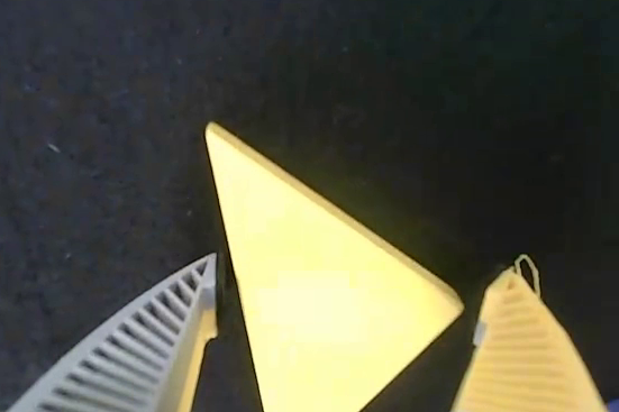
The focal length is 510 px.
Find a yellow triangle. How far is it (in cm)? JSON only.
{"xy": [340, 310], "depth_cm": 11.4}
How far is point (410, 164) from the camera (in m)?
0.11
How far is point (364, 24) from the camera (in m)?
0.10
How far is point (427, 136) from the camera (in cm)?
10.9
